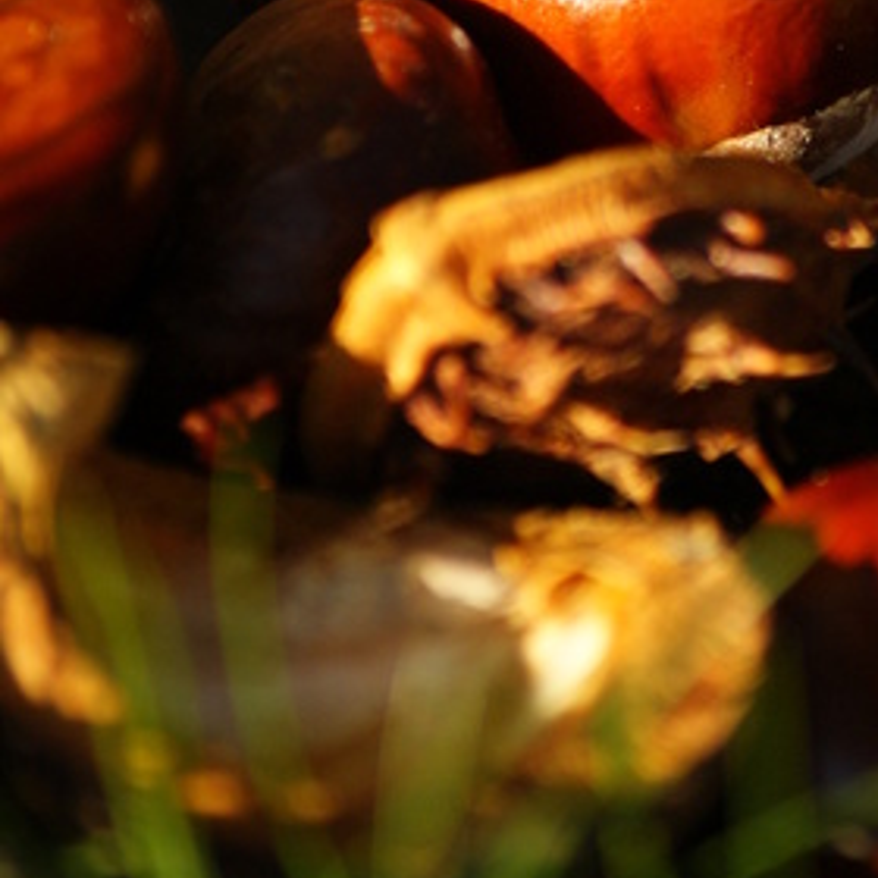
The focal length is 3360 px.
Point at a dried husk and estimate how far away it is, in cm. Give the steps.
Location: (591, 318)
Edges: (308, 380), (873, 243)
Size in pixels = √((873 - 308)² + (380 - 243)²) = 581 px
Real size ≈ 2.8 cm
Distance = focal length · real size / size in pixels = 3360 · 2.8 / 581 = 16.2 cm
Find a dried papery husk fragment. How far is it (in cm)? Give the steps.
Location: (399, 647)
Edges: (79, 622), (757, 672)
Size in pixels = √((757 - 79)² + (672 - 622)²) = 680 px
Real size ≈ 3.1 cm
Distance = focal length · real size / size in pixels = 3360 · 3.1 / 680 = 15.3 cm
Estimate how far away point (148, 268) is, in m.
0.17
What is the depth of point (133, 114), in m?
0.16
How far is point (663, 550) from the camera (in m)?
0.16
